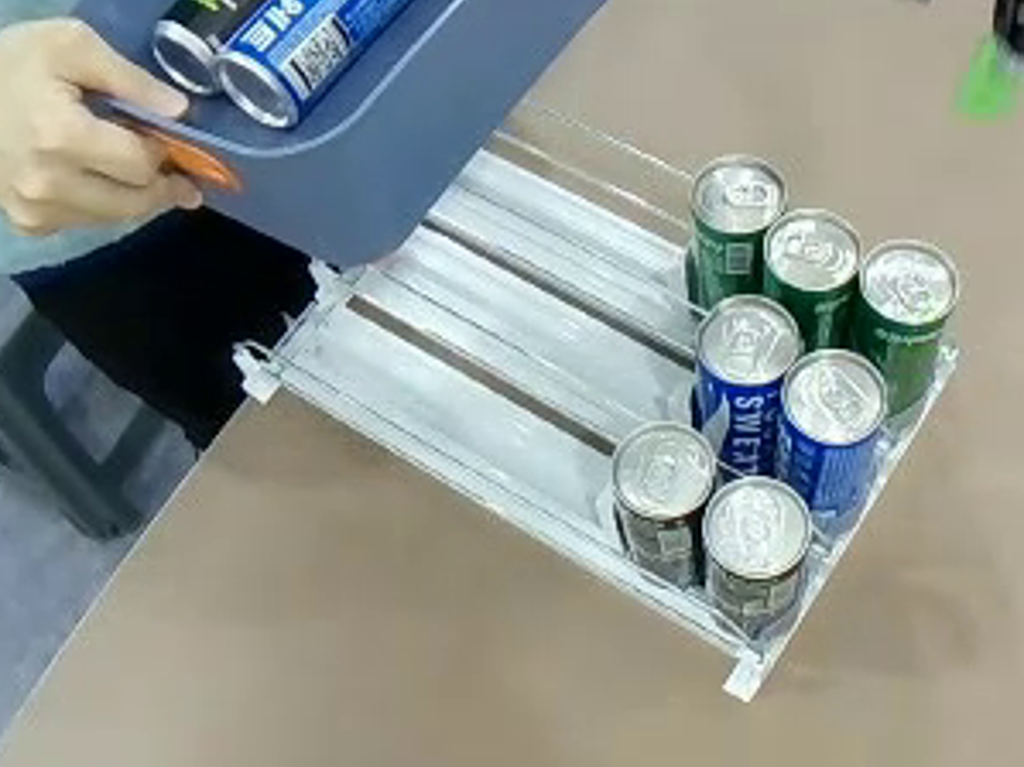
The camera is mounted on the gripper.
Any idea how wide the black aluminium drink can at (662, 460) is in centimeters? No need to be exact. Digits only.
4
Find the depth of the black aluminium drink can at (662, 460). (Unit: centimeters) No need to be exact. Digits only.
60
